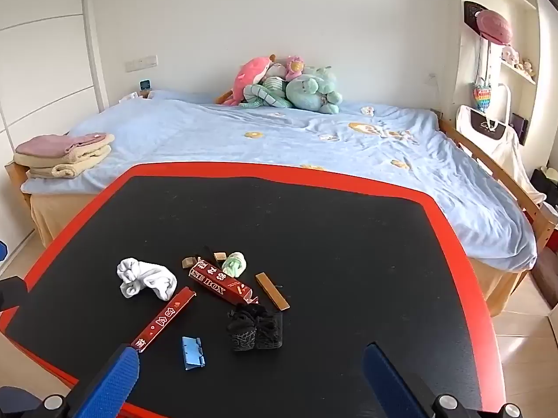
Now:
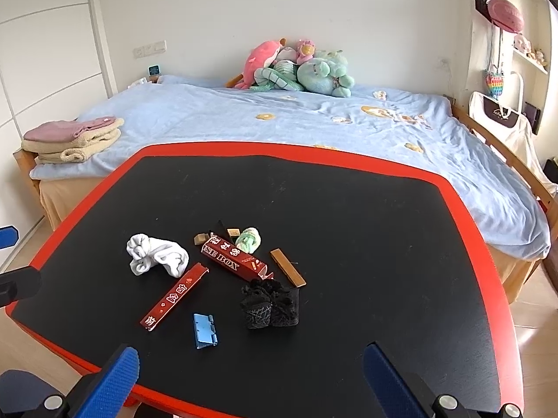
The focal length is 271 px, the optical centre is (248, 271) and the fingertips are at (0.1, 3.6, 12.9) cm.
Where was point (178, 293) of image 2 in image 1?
[167, 316]
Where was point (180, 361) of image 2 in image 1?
[169, 381]
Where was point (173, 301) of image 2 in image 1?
[162, 324]
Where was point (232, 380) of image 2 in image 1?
[220, 399]
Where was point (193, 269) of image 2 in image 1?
[181, 293]
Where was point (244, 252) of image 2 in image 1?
[230, 276]
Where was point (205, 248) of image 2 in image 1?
[192, 272]
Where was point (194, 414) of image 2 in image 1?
out of view
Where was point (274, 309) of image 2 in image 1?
[258, 333]
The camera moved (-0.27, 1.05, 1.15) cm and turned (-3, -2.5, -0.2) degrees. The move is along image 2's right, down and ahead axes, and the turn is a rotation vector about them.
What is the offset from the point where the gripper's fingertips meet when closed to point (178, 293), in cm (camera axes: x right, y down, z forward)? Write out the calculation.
Match in image 1: (167, 316)
Lens distortion: small
Corrected for the turn = (167, 316) rotated by (3, 2.5, 0.2) degrees = (180, 301)
Parallax in y = 301 - 293 = 8 px, too small to triangulate
Depth by eye ~ 27.9 cm
Right of the camera ~ -7.4 cm
Down from the camera ~ 2.3 cm
From the fingertips = (right, down, depth) - fingertips = (-7.4, 2.3, 27.9) - (0.1, 3.6, 12.9) = (-7.5, -1.3, 15.0) cm
If I closed now, would that point be between the fingertips? no
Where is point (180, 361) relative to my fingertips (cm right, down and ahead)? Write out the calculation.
Match in image 1: (169, 381)
Lens distortion: too large to triangulate
Depth by eye ~ 24.3 cm
Right of the camera ~ -6.5 cm
Down from the camera ~ 8.7 cm
From the fingertips = (right, down, depth) - fingertips = (-6.5, 8.7, 24.3) - (0.1, 3.6, 12.9) = (-6.6, 5.1, 11.4) cm
If I closed now, would that point be between the fingertips? no
